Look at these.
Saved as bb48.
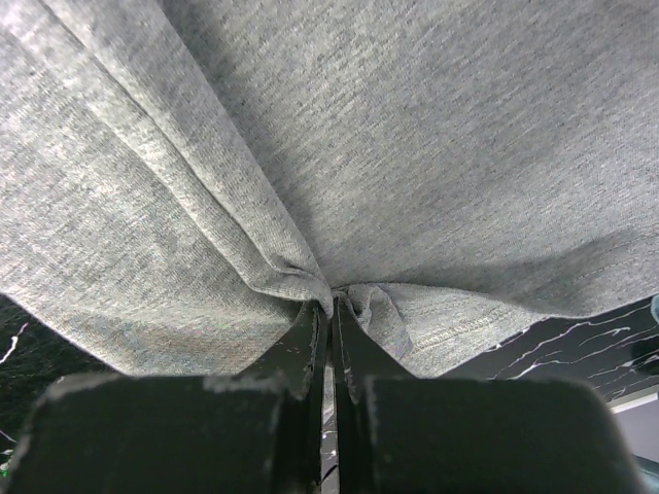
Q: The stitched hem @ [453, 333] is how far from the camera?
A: approx. 179 millimetres
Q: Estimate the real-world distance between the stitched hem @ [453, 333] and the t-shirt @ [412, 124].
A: approx. 107 millimetres
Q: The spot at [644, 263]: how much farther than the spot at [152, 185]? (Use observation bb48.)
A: approx. 49 millimetres
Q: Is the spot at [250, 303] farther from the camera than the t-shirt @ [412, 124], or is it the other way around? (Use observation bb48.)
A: the spot at [250, 303]
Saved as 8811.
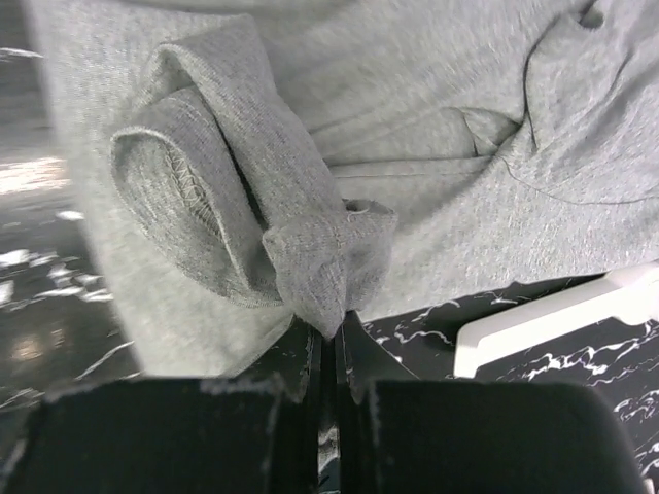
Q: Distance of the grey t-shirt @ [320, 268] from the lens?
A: approx. 115 millimetres
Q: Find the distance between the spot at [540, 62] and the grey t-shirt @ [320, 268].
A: approx. 206 millimetres
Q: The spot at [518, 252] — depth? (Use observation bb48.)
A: approx. 149 millimetres
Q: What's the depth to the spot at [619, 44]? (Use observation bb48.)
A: approx. 99 millimetres
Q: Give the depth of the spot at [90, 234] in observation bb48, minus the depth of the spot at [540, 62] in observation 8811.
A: -123 millimetres
